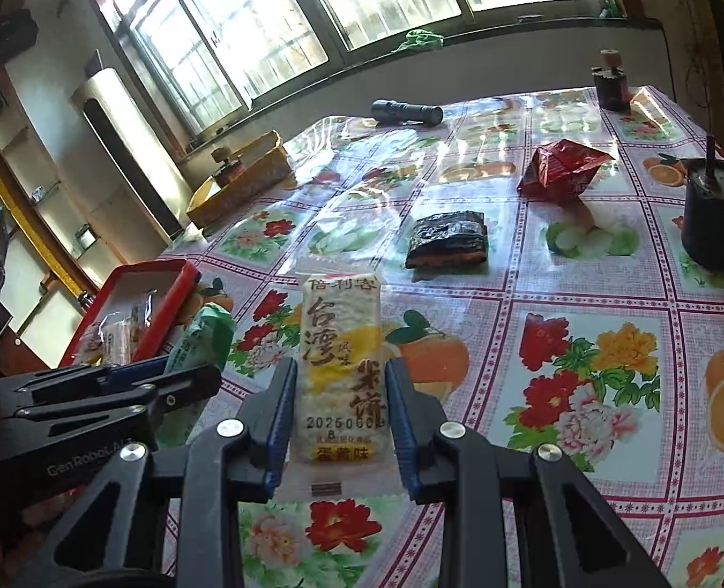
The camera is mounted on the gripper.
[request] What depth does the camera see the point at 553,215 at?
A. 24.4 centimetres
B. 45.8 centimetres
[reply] A. 24.4 centimetres
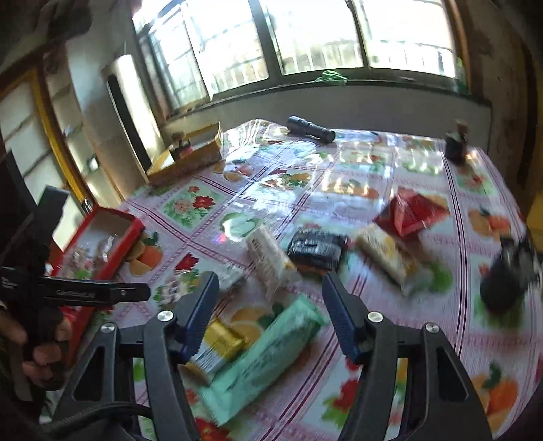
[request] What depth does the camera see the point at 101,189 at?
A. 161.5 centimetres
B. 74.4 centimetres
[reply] A. 161.5 centimetres
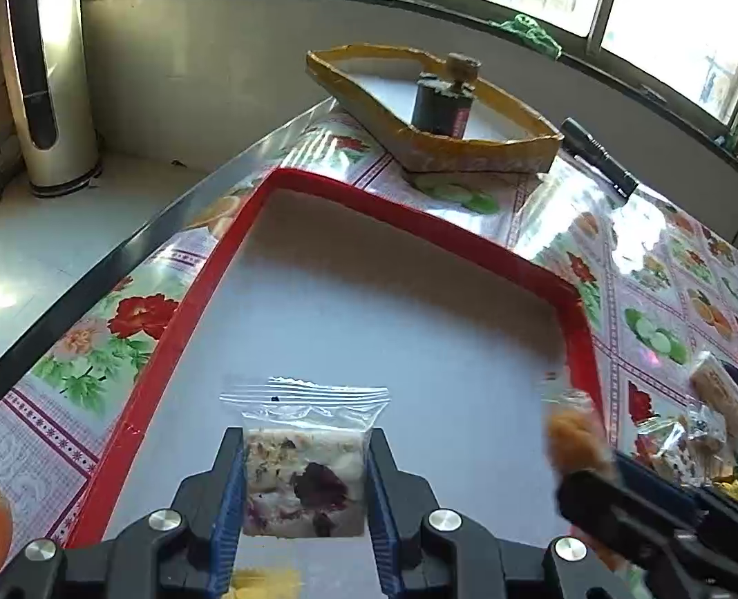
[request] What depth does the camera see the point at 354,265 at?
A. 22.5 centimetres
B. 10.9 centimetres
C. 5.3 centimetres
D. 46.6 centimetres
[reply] A. 22.5 centimetres
